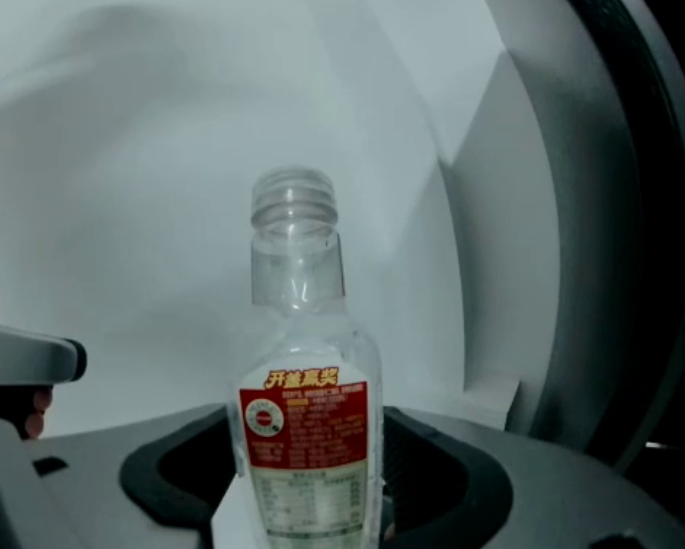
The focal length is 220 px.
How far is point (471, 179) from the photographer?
0.378 meters

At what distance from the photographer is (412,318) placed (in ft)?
1.538

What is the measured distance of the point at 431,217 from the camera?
15.28 inches

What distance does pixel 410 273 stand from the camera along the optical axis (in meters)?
0.446

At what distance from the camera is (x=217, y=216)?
265 millimetres

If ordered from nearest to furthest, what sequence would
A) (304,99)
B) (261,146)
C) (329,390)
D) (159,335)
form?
1. (329,390)
2. (159,335)
3. (261,146)
4. (304,99)

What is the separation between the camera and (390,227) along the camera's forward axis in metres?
0.449

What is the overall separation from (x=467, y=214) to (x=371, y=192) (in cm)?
19.3

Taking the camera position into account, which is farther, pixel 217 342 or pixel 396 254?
pixel 396 254

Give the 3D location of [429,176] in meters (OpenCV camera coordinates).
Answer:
(0.153, -0.171, 0.369)

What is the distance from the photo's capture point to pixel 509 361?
401 millimetres

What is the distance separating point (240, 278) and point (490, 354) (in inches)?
20.50

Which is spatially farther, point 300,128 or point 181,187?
point 300,128

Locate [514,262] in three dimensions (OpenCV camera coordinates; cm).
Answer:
(31.8, -2.9, 36.4)

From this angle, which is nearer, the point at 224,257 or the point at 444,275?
the point at 224,257

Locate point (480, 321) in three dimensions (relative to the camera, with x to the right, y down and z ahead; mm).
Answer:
(298, 92, 432)

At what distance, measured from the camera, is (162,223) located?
0.218 metres

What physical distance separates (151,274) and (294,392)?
26.1cm

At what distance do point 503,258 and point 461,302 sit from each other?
117 mm

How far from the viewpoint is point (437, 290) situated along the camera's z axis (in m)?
0.416

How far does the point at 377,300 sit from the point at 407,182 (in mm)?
237

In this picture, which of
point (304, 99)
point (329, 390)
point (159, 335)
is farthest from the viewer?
point (304, 99)

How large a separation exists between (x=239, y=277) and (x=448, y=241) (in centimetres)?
34.8
